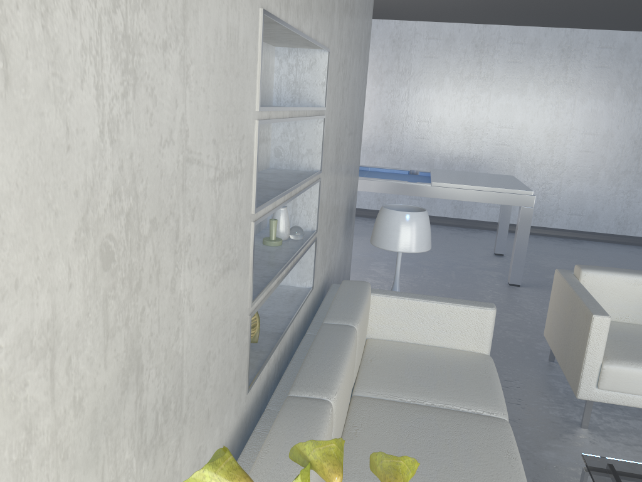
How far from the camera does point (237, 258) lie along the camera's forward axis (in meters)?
1.31

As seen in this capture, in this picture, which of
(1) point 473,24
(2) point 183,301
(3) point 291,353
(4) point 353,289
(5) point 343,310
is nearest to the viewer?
(2) point 183,301

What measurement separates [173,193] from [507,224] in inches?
214

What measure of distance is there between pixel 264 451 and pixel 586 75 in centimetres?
668

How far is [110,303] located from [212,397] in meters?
0.55

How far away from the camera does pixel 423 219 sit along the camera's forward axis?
3.03 metres

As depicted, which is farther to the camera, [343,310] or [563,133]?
[563,133]

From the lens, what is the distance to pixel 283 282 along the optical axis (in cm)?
242

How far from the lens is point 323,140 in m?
2.24

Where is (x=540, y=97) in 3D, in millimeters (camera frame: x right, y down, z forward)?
(2662, -1740, 6754)

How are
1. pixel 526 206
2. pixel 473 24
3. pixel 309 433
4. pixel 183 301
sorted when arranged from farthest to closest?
pixel 473 24 → pixel 526 206 → pixel 309 433 → pixel 183 301

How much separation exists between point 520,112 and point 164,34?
6692 mm

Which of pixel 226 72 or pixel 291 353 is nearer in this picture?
pixel 226 72

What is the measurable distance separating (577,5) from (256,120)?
4983 millimetres

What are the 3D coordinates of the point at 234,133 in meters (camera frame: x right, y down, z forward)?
(-0.18, -0.23, 1.19)

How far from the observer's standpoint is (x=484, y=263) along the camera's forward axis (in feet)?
18.5

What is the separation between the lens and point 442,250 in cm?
603

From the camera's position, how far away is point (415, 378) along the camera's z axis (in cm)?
232

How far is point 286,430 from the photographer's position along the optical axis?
1.42 metres

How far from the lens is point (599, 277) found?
313 cm

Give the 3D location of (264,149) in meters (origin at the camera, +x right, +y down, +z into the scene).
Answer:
(-0.22, -0.36, 2.20)

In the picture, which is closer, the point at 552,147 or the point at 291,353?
the point at 291,353

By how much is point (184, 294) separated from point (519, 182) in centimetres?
478
